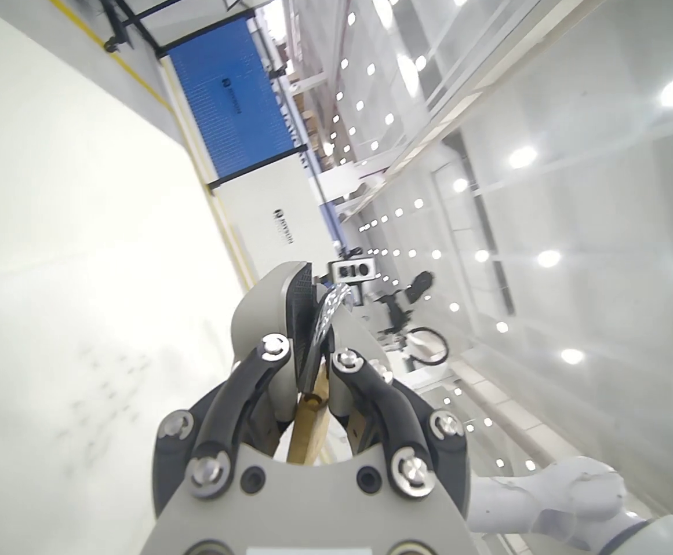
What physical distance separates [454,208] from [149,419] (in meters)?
6.315

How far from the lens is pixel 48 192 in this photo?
20.0 centimetres

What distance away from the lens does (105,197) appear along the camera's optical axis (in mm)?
268

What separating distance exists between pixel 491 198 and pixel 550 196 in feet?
3.196

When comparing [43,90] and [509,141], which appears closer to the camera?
[43,90]

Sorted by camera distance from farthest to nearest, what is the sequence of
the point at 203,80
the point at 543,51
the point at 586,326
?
the point at 586,326 → the point at 543,51 → the point at 203,80

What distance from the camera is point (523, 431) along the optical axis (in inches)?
194.97

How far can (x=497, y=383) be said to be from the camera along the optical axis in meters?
5.848

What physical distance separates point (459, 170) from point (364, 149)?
2.407 metres

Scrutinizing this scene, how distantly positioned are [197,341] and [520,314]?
6.121m

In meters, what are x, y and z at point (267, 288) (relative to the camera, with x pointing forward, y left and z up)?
(0.111, 0.028, -0.005)

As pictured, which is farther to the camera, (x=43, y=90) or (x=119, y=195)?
(x=119, y=195)

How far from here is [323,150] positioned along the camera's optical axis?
22.364 feet

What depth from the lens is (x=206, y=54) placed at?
2620 millimetres

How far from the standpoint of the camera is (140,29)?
7.223 ft

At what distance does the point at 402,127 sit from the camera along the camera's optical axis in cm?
584.7

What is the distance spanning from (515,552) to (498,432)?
2.110m

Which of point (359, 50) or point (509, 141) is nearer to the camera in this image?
point (509, 141)

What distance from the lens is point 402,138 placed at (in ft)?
19.387

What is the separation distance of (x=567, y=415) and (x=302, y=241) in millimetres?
5658

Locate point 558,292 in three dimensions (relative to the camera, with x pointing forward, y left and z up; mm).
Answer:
(4491, -3536, -244)

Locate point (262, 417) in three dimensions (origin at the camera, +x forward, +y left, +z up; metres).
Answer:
(0.083, 0.023, -0.044)

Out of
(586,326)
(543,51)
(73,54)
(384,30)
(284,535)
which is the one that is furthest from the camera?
(384,30)
